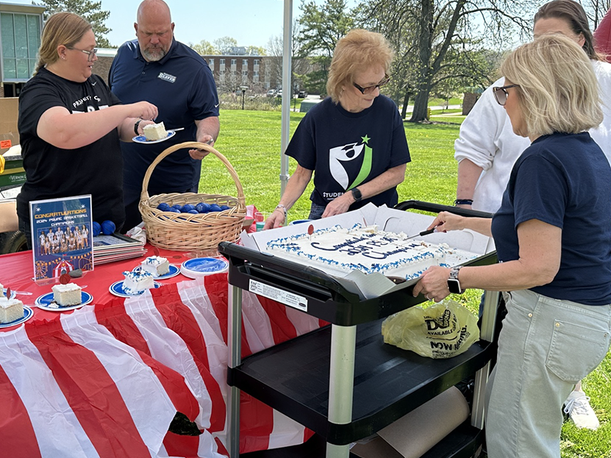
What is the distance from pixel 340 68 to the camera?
2.50 metres

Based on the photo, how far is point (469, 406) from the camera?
7.72ft

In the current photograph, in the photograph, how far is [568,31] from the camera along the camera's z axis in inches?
86.9

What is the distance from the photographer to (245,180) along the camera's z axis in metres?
9.13

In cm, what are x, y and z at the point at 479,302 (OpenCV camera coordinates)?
(121, 51, 411)

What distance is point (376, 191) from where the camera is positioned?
2590 millimetres

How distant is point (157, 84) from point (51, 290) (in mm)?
1662

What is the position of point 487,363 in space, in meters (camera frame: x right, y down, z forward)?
(0.70, 0.51, 2.25)

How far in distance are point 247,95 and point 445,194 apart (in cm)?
1452

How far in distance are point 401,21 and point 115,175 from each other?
781 inches

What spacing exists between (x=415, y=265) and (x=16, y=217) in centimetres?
198

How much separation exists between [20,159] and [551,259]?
3591 mm

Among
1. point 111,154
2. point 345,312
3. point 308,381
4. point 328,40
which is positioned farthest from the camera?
point 328,40

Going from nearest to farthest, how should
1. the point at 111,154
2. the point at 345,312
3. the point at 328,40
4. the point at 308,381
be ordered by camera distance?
1. the point at 345,312
2. the point at 308,381
3. the point at 111,154
4. the point at 328,40

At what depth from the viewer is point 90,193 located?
2.22 metres

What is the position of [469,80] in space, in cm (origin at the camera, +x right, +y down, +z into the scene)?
(545, -495, 1951)

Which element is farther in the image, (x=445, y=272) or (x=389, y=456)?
(x=389, y=456)

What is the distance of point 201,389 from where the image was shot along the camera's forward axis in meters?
1.87

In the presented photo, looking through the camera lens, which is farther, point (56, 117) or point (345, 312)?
point (56, 117)

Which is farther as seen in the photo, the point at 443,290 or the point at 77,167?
the point at 77,167

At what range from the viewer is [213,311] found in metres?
1.97

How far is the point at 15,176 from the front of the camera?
3.95m

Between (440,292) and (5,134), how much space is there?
355cm
